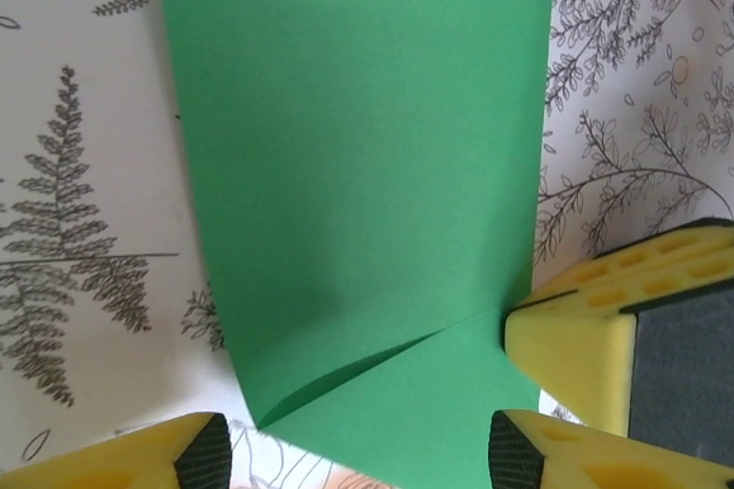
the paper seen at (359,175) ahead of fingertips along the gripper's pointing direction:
4.0 centimetres
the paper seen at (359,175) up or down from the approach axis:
up
